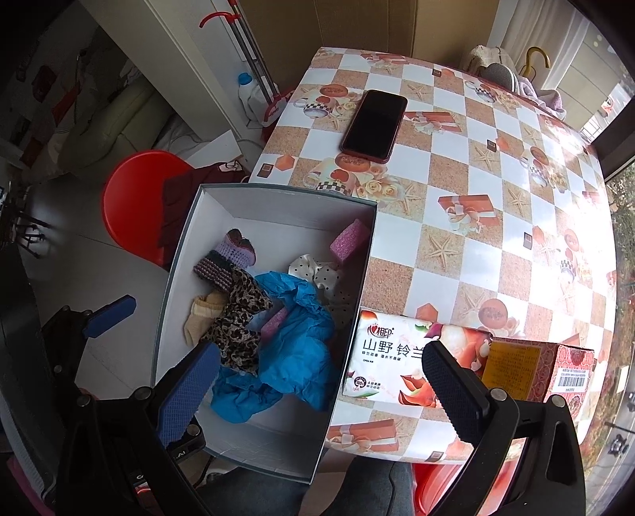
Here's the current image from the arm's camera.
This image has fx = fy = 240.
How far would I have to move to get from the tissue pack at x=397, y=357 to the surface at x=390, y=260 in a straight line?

5.1 inches

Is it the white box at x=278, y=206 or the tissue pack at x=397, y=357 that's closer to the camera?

the tissue pack

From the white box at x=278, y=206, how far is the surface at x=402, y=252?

6.5 inches

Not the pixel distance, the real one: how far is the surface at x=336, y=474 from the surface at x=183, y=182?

42.7 inches

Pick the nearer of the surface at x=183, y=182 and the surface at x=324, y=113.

the surface at x=324, y=113

